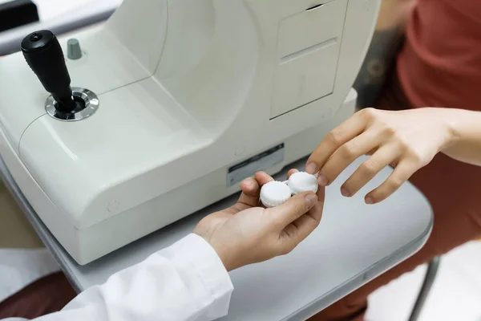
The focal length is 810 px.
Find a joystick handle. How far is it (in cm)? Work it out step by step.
Position in the image: (49, 67)
Opposite edges: (33, 32), (70, 111)
Size in the image = √((70 - 33)² + (111 - 32)²) = 87 px
True size ≈ 8.4 cm
Distance from the camera = focal length × true size / size in the image = 810 × 8.4 / 87 = 78.2 cm
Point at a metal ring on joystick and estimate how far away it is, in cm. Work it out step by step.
Position in the image: (81, 106)
Opposite edges: (46, 111), (98, 100)
Size in the image = √((98 - 46)² + (111 - 100)²) = 53 px
True size ≈ 5.4 cm
Distance from the camera = focal length × true size / size in the image = 810 × 5.4 / 53 = 82.5 cm
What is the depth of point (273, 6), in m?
0.758
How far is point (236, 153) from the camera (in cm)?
84.6
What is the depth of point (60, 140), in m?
0.804
